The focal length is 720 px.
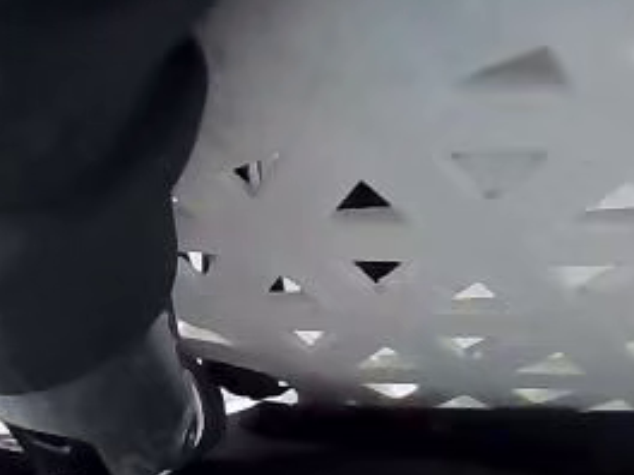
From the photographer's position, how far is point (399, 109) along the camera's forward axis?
6.6cm

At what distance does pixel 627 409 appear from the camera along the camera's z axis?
10.1 centimetres

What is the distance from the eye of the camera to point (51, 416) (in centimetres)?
7.4

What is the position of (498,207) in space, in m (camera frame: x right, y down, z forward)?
(0.018, -0.003, 0.075)

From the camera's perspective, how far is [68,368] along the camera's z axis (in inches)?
2.70

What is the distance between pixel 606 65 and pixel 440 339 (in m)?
0.04

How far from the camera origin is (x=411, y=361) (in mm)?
99

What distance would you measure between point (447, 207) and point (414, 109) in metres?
0.01

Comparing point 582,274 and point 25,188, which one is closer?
point 25,188

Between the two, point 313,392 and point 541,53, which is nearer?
point 541,53

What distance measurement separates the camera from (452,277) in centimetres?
8.4

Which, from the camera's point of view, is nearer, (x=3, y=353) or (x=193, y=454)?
(x=3, y=353)

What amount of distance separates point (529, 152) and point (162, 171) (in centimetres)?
3.3

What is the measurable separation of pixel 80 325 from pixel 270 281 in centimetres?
2.9

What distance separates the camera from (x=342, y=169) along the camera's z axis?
0.239ft

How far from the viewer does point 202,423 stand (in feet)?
0.31

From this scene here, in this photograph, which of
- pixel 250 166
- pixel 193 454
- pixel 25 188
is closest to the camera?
pixel 25 188

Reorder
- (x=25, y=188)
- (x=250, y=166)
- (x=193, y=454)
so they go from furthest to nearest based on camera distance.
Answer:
1. (x=193, y=454)
2. (x=250, y=166)
3. (x=25, y=188)

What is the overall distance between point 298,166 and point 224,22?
17 mm

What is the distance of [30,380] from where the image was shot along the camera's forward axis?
0.07 meters

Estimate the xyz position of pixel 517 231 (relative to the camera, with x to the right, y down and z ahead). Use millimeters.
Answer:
(20, -1, 77)

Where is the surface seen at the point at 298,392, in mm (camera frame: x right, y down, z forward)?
(-3, 23, 108)
